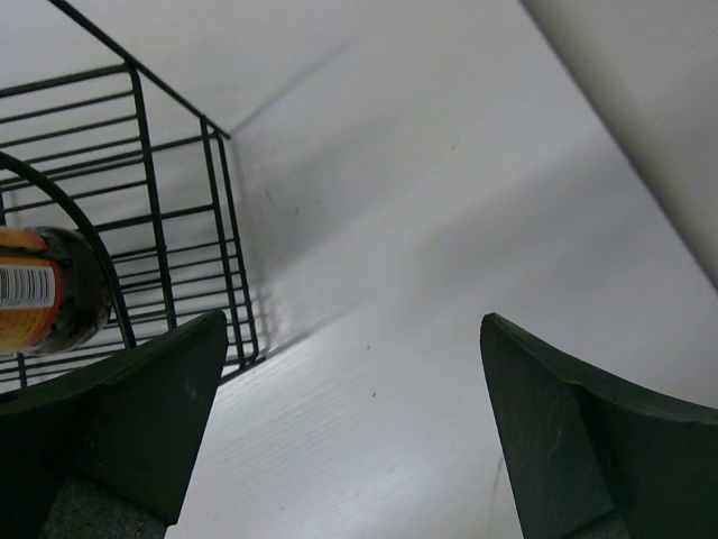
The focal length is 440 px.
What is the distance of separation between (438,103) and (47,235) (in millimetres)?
292

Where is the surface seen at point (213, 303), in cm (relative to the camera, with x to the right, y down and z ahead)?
(-13.3, 3.2, 37.8)

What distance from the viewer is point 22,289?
0.583 ft

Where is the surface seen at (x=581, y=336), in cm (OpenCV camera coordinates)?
(17.3, 5.7, 35.7)

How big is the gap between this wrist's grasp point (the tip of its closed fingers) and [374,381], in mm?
233

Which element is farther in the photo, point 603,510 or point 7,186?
point 7,186

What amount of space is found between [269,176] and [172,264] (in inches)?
4.51

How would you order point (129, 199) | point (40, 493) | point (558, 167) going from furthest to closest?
point (129, 199), point (558, 167), point (40, 493)

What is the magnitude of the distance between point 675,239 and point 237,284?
364 millimetres

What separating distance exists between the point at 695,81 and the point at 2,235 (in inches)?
18.56

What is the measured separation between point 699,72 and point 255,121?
36.8 cm

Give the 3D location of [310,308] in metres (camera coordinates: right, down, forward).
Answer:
(-0.050, 0.035, 0.373)

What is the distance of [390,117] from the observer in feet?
1.218

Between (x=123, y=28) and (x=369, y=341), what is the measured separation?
35.3 cm

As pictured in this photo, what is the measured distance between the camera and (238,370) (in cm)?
37.3

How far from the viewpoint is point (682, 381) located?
1.149 ft

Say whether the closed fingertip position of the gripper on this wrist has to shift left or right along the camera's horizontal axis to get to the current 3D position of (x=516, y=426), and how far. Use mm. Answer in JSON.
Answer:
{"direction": "right", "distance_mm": 44}

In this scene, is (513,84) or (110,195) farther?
(110,195)

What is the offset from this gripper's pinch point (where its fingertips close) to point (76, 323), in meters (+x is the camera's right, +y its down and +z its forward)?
(-0.134, 0.009, 0.060)

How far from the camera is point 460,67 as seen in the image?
367 mm

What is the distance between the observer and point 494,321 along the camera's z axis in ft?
0.440

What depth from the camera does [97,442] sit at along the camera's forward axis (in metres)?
0.081

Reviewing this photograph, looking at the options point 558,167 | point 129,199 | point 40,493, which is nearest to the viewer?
point 40,493

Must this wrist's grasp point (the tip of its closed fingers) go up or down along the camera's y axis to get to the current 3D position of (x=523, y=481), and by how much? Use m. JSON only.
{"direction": "down", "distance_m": 0.034}

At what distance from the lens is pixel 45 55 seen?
0.395 meters

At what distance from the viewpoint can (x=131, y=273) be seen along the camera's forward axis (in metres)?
0.384
